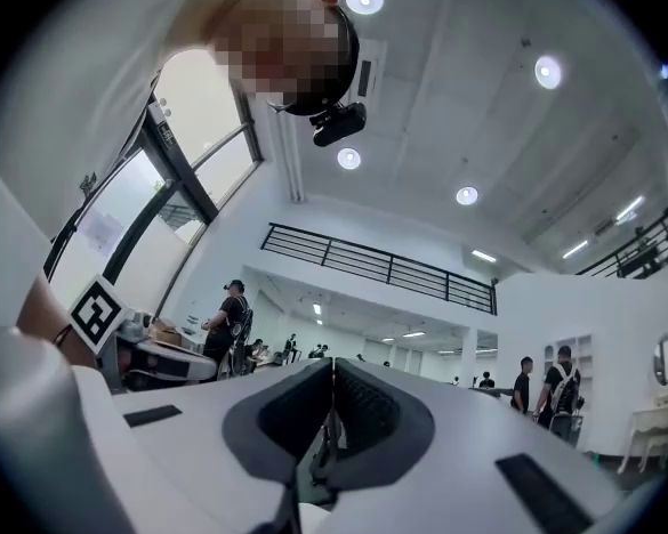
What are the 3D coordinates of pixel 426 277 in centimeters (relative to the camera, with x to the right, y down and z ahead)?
(214.7, 24.3, 371.2)

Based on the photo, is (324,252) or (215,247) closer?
(215,247)

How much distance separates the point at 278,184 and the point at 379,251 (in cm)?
294.7

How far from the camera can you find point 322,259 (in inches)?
147.06

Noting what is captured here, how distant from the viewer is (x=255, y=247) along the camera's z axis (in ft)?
12.420

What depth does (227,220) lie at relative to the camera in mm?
2708

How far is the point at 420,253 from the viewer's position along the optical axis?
4008mm

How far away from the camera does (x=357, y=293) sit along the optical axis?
3294mm

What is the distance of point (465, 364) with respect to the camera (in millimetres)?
2705

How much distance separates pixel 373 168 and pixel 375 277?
9.482 feet

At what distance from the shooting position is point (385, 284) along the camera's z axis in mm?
3406

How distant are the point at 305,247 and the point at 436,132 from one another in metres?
3.958

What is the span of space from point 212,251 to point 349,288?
2535 millimetres

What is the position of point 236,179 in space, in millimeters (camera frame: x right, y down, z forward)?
(-1958, -1772, 3050)

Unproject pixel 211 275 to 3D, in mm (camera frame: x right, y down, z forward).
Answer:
(-2095, 133, 2624)

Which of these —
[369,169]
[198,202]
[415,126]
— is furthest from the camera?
[369,169]

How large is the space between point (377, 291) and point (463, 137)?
3.963 metres

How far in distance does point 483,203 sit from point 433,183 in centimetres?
168.2

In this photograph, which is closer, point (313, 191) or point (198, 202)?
point (198, 202)

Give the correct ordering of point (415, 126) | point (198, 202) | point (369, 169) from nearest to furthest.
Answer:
point (198, 202) < point (415, 126) < point (369, 169)

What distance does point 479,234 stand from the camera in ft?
13.529

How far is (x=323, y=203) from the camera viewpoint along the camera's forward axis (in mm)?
4604

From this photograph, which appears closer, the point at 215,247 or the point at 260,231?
the point at 215,247
